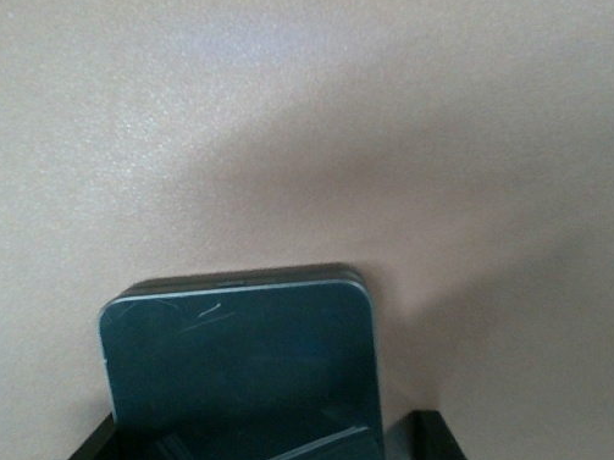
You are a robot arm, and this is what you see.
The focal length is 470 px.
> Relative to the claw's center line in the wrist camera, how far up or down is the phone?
1.3 in up.
